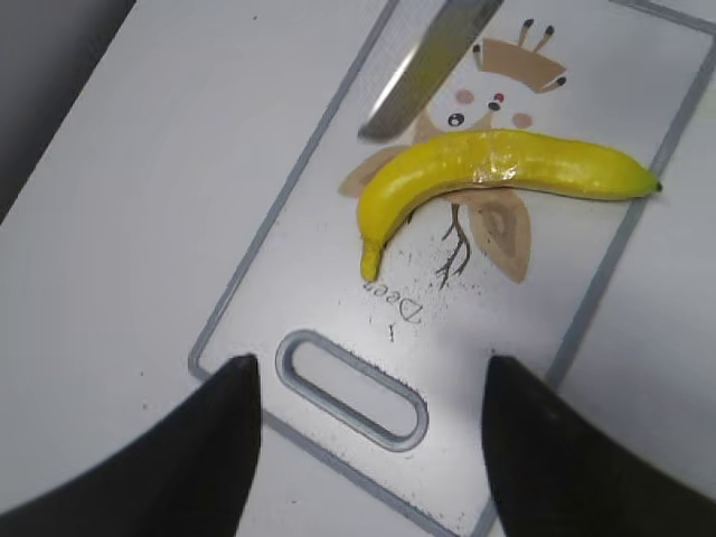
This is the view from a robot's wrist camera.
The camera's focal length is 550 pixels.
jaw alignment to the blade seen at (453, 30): right: 62mm and up: 82mm
